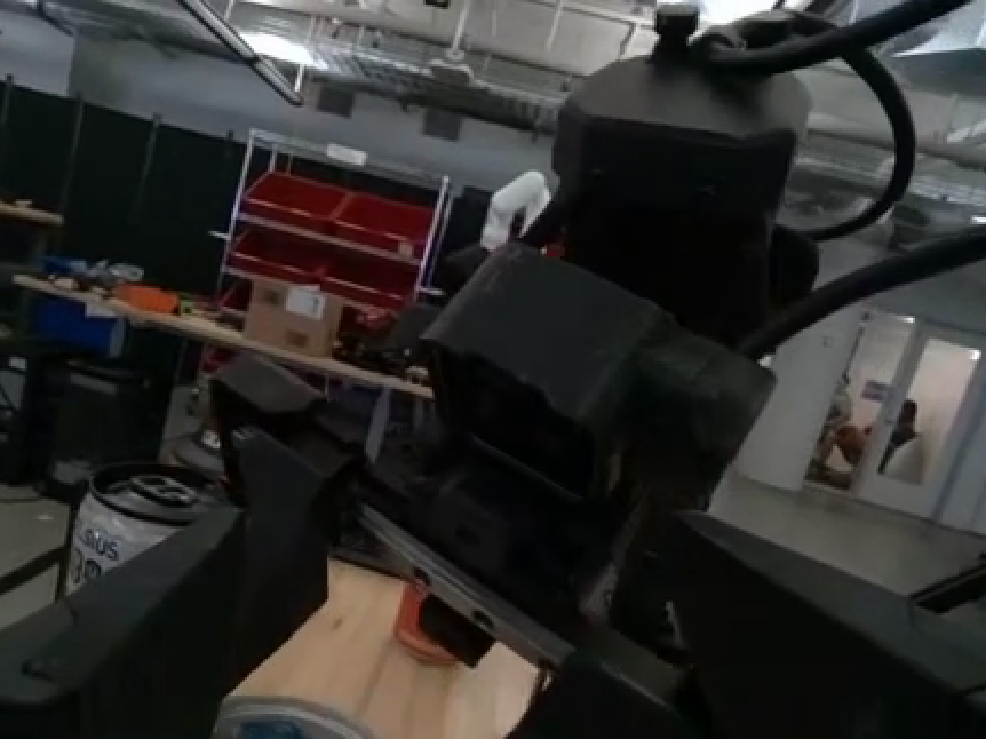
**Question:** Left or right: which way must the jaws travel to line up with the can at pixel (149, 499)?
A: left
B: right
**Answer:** A

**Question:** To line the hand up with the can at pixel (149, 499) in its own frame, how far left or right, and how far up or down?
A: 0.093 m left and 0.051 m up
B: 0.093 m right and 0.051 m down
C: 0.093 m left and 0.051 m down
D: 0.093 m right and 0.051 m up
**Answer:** C

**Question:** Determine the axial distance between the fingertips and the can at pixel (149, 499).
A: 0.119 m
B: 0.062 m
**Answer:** A

